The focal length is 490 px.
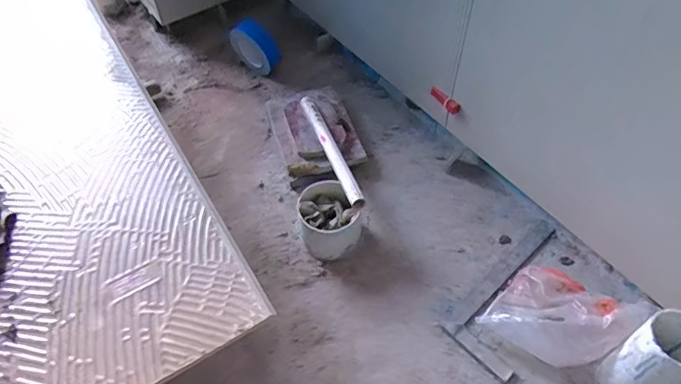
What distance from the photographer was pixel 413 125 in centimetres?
107.1

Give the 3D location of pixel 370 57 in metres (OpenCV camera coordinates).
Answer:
(0.069, -0.307, 1.121)

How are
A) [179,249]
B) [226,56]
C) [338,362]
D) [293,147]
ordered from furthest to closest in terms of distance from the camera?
[226,56] → [293,147] → [338,362] → [179,249]

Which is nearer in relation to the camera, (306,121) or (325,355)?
(325,355)

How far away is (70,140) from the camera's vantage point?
0.98m

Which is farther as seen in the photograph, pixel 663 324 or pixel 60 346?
pixel 663 324

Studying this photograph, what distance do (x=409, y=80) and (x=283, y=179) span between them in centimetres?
37.6

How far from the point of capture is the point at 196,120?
1.12m

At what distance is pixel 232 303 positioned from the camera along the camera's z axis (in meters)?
0.44

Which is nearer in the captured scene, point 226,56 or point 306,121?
point 306,121

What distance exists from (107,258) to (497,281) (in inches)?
24.56

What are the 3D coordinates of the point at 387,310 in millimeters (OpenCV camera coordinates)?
(78, 196, 812)

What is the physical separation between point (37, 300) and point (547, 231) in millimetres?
790

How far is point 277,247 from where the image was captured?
0.89m

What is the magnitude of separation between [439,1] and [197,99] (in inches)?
23.22

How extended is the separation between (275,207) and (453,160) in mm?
374

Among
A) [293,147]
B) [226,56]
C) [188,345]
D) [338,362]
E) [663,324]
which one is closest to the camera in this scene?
[188,345]

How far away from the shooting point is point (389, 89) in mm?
1111

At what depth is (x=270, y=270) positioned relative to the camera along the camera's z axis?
2.806 ft

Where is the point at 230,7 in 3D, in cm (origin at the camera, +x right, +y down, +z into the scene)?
(-29.1, -48.9, 129.6)

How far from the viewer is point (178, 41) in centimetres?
128.4

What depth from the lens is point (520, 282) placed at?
30.36 inches

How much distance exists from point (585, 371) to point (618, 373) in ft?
0.28
